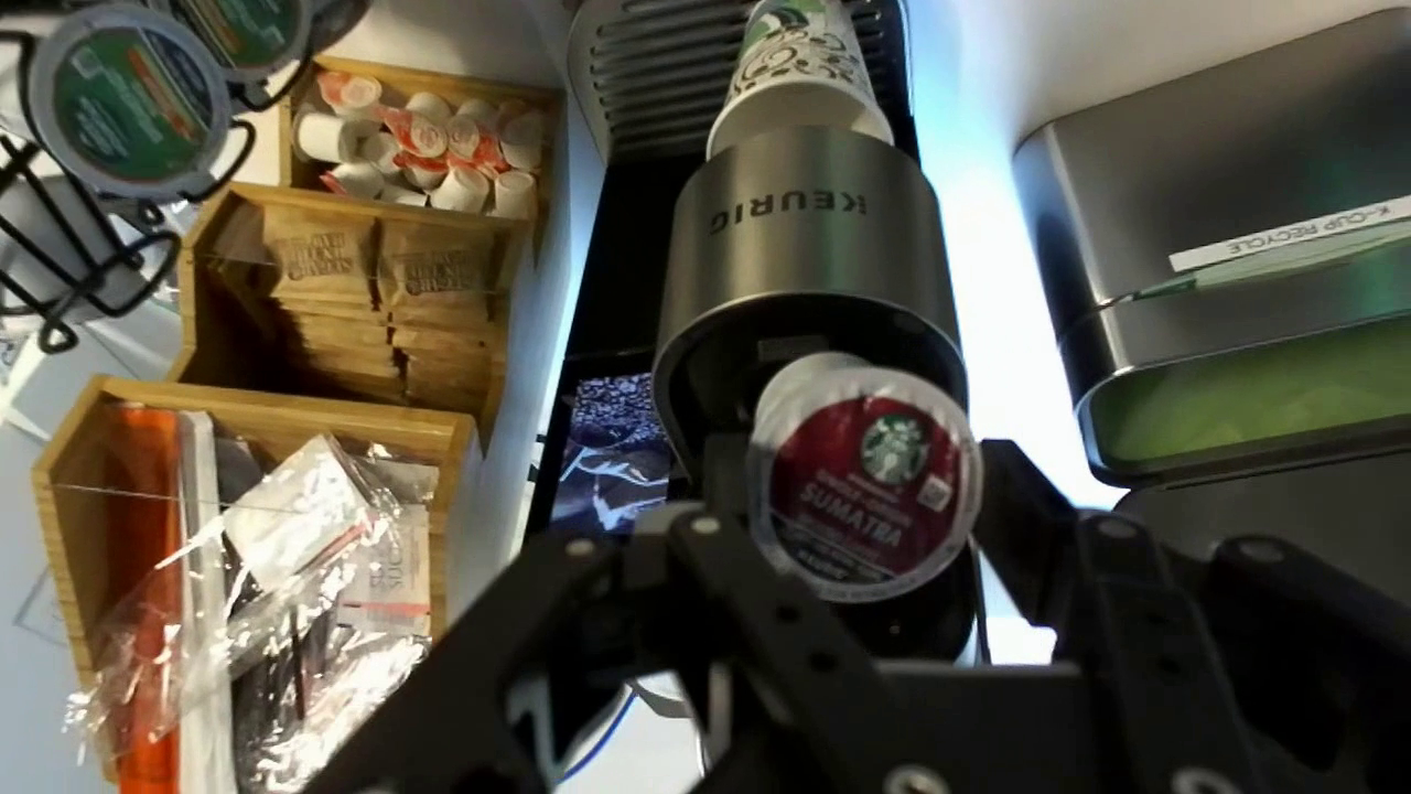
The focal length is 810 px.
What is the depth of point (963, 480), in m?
0.15
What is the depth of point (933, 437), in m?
0.15
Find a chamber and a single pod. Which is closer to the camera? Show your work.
Chamber: at (715, 385), depth ≈ 30.7 cm
Single pod: at (865, 512), depth ≈ 15.4 cm
Comparison: 15.4 < 30.7
Closer: single pod
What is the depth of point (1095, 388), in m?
0.43
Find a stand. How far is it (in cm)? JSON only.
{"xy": [97, 276], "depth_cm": 25.2}
